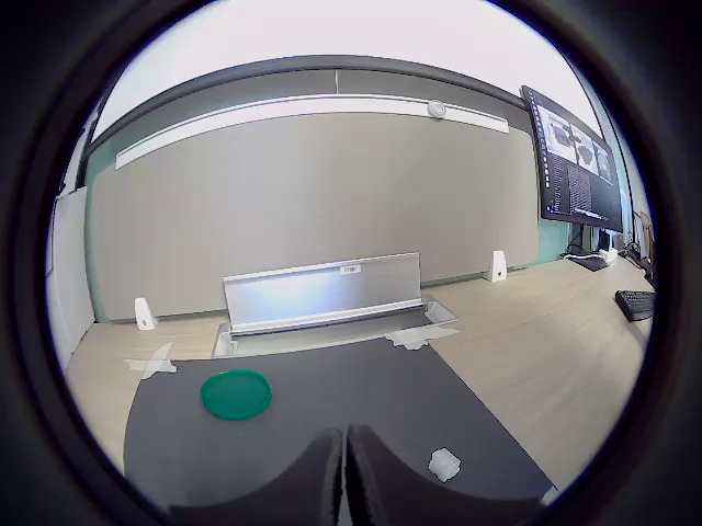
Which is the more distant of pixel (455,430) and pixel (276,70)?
Pixel (276,70).
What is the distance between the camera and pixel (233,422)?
24.0 cm.
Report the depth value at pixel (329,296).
47.3 cm.
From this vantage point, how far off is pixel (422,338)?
I'd say 39.4 cm.
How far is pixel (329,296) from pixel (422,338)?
Best guess: 15.7 cm.
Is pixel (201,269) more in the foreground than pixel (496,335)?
No.
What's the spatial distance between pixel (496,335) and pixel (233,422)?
34.2 cm or so.
